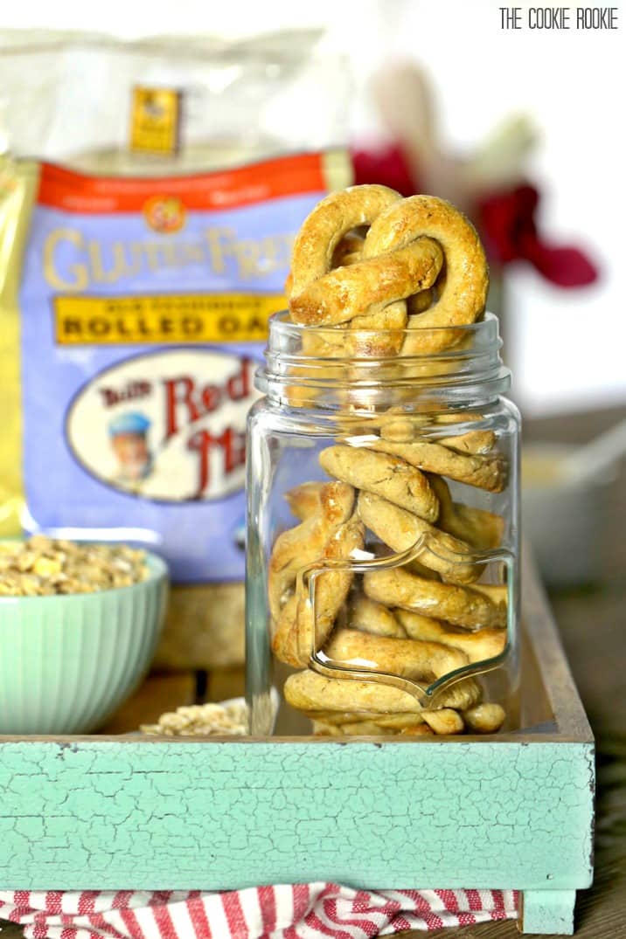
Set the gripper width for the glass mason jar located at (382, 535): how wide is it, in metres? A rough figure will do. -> 0.10 metres
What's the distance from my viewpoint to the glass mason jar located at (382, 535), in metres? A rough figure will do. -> 0.61 metres
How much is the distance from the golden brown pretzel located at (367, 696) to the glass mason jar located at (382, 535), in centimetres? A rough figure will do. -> 6 centimetres
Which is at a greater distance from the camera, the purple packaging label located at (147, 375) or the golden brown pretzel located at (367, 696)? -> The purple packaging label
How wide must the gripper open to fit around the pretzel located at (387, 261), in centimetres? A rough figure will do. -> 7 centimetres
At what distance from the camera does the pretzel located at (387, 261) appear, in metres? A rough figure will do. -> 0.59 metres
